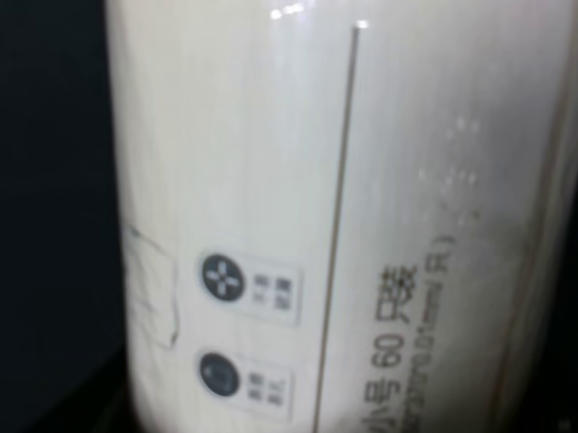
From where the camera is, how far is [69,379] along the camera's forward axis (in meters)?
0.196

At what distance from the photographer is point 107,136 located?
17.6cm

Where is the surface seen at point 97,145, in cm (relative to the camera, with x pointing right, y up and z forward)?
(-5.6, 2.1, 17.7)

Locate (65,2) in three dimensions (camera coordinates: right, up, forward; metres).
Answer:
(-0.062, 0.059, 0.167)

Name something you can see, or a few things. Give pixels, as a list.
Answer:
- cream-white bottle [351, 219]

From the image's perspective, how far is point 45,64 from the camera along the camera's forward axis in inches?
6.74

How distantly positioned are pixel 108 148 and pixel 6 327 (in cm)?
6.7

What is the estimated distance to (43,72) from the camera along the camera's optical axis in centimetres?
17.2

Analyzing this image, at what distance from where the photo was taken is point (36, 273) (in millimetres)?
187

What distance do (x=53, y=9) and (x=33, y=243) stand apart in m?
0.069

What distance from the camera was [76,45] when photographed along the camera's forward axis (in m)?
0.170

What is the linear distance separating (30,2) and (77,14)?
0.044 feet

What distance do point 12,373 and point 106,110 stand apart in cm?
9.0

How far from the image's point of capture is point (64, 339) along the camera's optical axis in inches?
7.58

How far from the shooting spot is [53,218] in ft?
0.599
